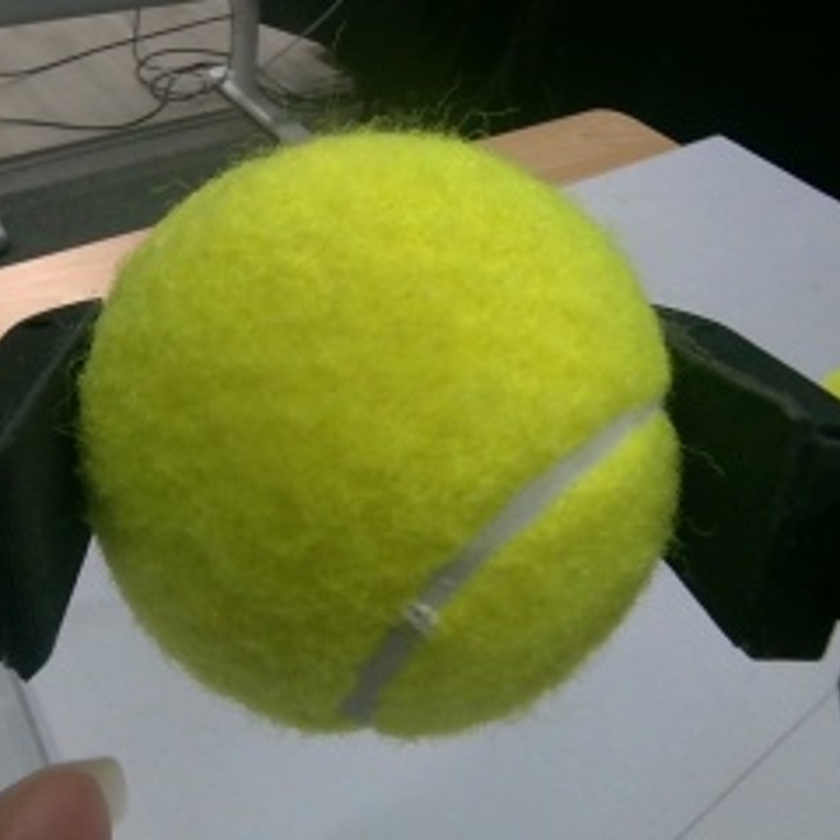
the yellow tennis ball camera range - 7.1 cm
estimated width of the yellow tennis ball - 6.7 cm
